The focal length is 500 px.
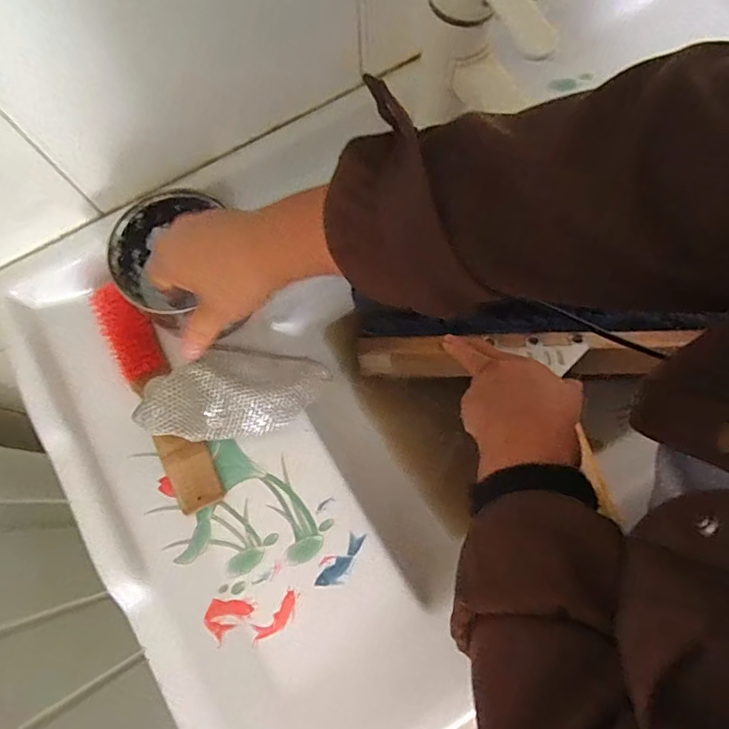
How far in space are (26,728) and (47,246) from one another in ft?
1.180

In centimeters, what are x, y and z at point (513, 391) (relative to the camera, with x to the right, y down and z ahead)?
(10.8, 2.0, 36.0)

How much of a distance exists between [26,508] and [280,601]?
0.898 feet

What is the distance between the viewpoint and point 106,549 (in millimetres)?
361

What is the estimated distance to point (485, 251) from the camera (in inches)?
9.67

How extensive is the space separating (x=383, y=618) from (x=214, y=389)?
0.697ft

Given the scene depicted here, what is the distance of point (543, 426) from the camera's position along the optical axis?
1.090 feet

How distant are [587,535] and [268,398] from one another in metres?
0.239

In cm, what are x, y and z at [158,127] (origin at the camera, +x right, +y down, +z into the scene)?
(-16.2, -18.8, 39.2)

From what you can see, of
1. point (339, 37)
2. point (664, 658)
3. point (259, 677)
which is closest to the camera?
point (664, 658)

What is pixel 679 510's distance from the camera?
23.2 centimetres

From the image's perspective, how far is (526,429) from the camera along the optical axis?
0.330 meters

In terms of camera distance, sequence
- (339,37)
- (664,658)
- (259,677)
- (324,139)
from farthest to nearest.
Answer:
1. (324,139)
2. (339,37)
3. (259,677)
4. (664,658)

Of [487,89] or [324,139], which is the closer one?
[487,89]

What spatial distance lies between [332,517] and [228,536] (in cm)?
8.2

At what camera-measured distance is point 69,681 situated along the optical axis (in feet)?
1.728

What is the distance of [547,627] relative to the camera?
0.238m

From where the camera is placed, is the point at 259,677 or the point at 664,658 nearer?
the point at 664,658

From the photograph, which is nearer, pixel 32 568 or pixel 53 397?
pixel 53 397

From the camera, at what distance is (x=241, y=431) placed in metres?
0.385

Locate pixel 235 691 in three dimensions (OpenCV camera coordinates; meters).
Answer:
(-0.091, 0.231, 0.351)

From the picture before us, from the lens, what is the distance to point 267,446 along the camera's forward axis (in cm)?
40.3

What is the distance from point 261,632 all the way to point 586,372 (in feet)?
1.243
